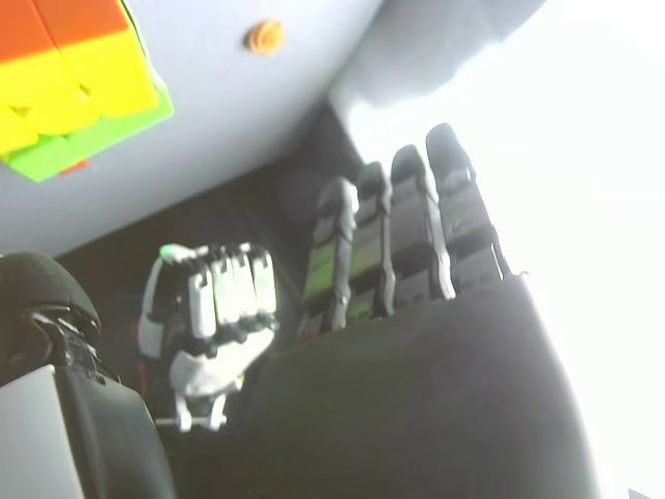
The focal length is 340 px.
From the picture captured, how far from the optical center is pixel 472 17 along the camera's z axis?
1.220ft

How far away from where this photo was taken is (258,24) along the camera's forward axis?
0.33m

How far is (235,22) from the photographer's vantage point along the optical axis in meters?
0.32
